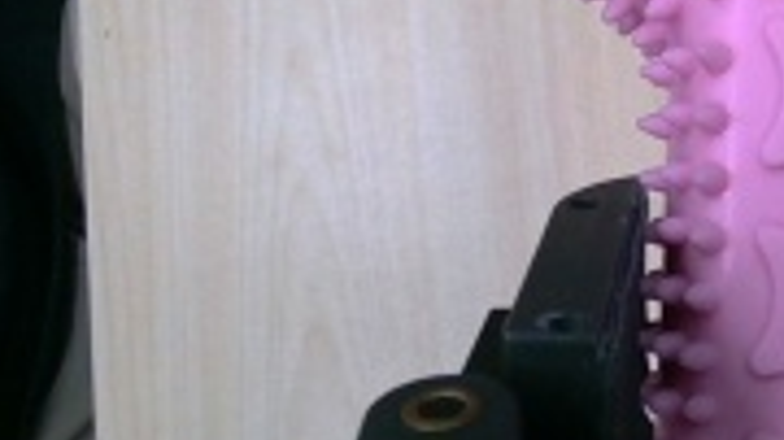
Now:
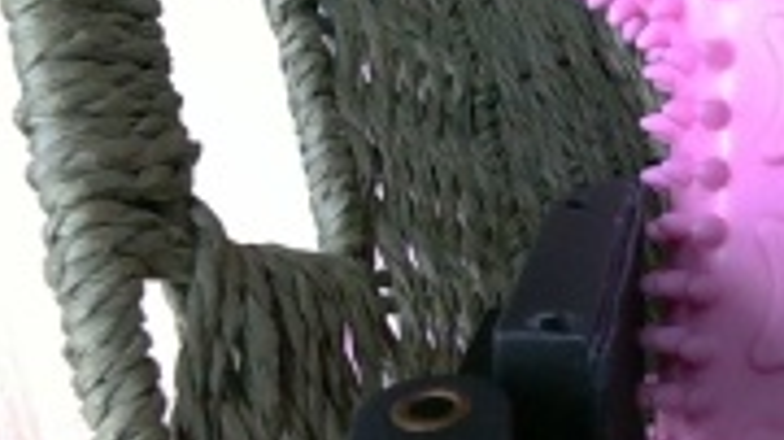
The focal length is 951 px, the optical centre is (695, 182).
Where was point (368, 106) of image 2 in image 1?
out of view
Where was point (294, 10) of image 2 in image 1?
out of view
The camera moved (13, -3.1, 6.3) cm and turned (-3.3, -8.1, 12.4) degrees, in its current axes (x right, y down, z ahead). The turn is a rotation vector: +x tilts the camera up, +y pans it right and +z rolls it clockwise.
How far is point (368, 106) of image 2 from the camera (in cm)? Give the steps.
Same point in image 1: out of view, so can't triangulate
Depth ≈ 15.1 cm
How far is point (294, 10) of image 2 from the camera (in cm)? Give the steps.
Same point in image 1: out of view, so can't triangulate
Depth ≈ 14.2 cm
